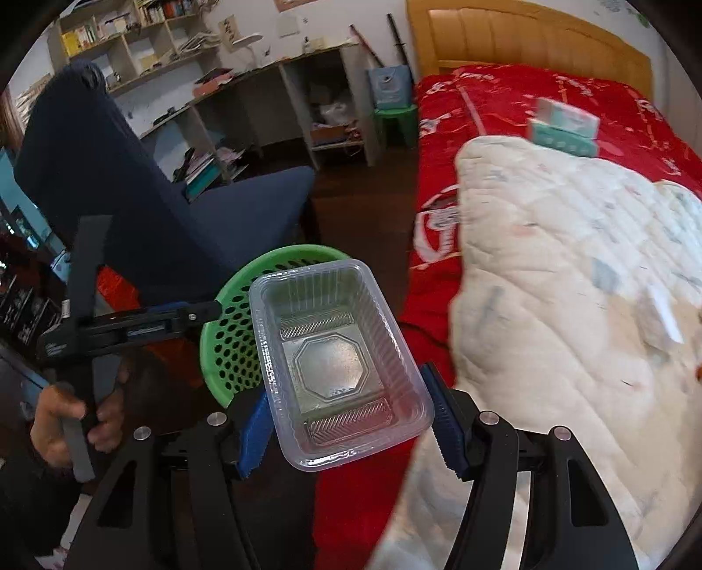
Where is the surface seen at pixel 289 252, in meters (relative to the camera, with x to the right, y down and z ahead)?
(-0.096, -0.073, 0.416)

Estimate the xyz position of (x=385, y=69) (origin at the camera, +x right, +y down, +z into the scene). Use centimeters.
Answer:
(21.2, -137.1, 116.8)

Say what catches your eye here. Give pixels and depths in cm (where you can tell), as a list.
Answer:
- clear plastic tray (338, 364)
- green basket (228, 342): 41.6 cm

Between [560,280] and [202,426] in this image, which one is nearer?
[202,426]

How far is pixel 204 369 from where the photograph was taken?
333 mm

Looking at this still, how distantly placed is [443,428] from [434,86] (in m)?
1.431

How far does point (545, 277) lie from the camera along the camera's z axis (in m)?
0.186

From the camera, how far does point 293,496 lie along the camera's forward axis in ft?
0.662

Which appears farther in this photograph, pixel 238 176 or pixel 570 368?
pixel 238 176

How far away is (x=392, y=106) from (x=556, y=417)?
1.748 metres

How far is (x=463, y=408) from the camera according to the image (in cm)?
8.0

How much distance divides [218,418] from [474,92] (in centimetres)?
104.4

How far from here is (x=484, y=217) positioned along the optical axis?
0.269 m

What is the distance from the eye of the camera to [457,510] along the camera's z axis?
5.07 inches

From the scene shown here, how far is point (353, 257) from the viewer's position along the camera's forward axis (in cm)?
106.7

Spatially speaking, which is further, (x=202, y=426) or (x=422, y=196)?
(x=422, y=196)

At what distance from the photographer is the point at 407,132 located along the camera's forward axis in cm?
141.8

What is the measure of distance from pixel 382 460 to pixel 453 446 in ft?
0.507
